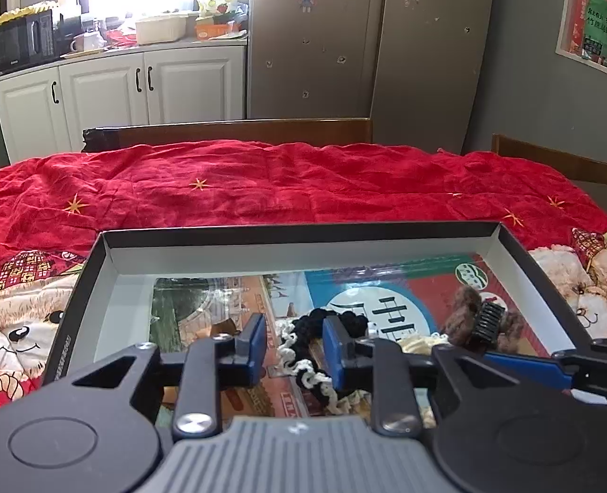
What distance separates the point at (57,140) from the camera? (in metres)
1.38 m
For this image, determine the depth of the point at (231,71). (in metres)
1.37 m
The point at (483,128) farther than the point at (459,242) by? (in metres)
1.02 m
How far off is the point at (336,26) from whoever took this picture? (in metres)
1.02 m
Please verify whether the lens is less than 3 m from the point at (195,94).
yes
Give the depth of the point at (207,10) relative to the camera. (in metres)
1.35 m
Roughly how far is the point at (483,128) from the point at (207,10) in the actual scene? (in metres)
1.37 m
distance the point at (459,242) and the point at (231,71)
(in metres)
1.41 m
